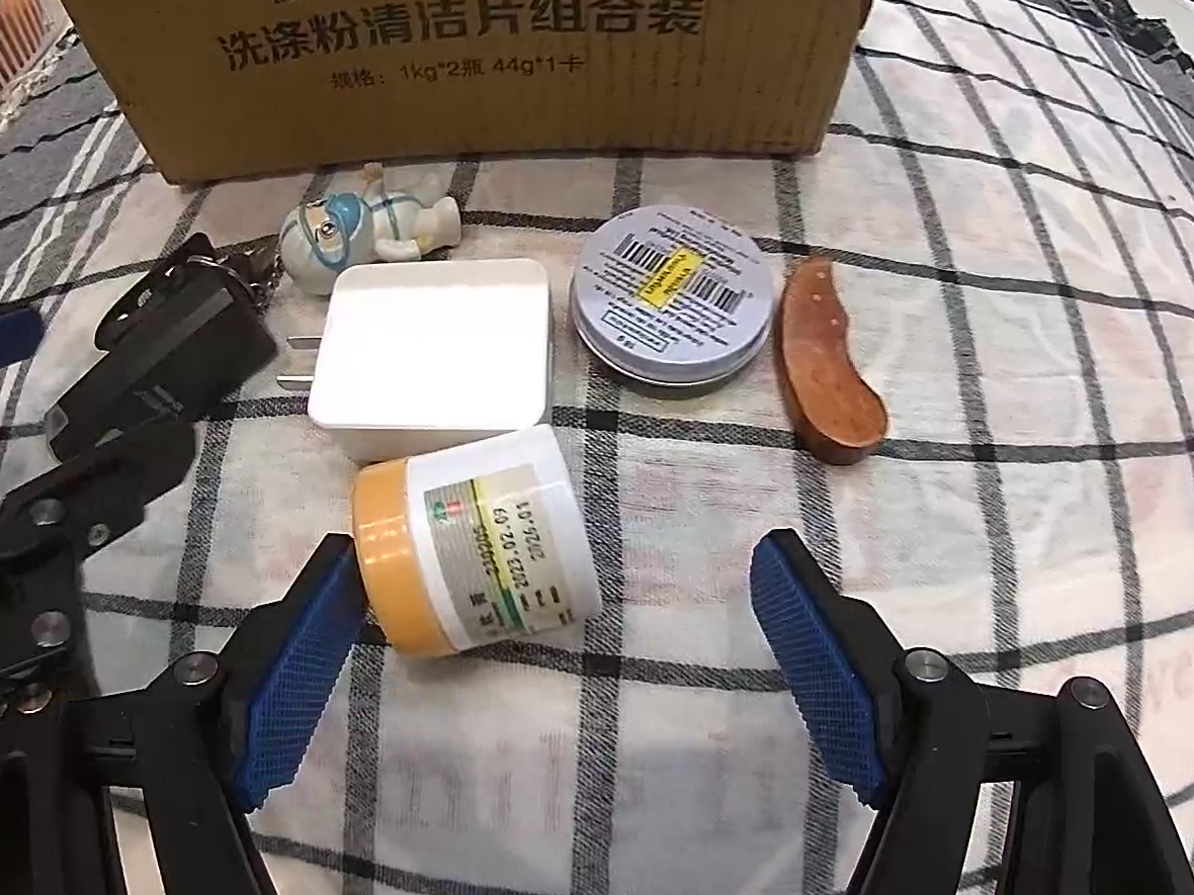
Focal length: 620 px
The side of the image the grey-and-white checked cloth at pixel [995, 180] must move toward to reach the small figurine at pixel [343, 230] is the left.
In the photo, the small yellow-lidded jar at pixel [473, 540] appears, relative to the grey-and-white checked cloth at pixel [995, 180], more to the left.
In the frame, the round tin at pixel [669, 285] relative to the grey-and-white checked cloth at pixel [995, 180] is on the left.
